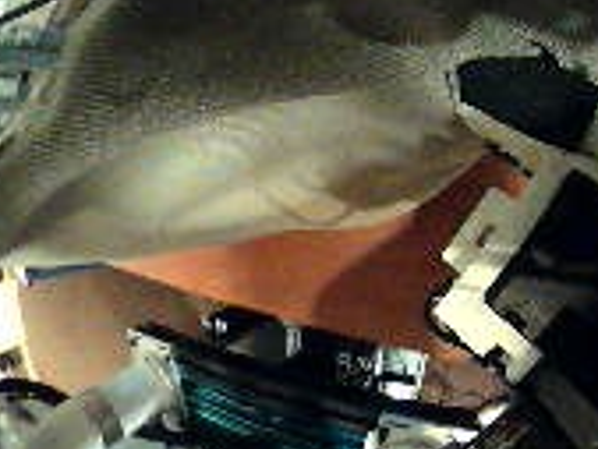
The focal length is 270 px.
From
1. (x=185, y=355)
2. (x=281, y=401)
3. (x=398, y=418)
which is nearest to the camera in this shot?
(x=398, y=418)

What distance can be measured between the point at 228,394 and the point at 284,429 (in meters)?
0.10

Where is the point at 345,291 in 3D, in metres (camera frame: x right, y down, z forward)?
(0.039, 0.057, 0.222)

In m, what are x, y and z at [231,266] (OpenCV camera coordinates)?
(-0.069, 0.041, 0.273)

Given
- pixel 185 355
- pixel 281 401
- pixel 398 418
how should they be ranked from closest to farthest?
pixel 398 418, pixel 281 401, pixel 185 355

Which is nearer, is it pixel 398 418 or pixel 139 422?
pixel 398 418

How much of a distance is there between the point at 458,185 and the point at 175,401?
522mm

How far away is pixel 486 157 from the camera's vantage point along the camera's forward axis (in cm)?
17.4

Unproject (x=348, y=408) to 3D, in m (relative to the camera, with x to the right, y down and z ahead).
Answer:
(0.053, 0.223, 0.272)

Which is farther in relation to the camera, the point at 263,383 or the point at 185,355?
the point at 185,355

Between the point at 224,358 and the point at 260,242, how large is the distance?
0.733 feet

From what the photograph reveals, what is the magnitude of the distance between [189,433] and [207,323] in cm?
22.5

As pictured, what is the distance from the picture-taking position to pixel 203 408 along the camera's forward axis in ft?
1.24

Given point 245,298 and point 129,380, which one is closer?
point 245,298

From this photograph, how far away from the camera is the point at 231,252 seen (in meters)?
0.27

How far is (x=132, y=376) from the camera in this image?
361 millimetres

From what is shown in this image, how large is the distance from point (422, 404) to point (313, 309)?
0.20 metres

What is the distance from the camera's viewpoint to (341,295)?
8.77 inches

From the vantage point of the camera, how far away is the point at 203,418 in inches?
14.98

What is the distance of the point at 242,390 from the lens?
1.116ft

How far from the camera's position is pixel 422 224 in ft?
0.64

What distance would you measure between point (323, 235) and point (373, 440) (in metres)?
0.26

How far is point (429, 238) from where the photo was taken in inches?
7.55
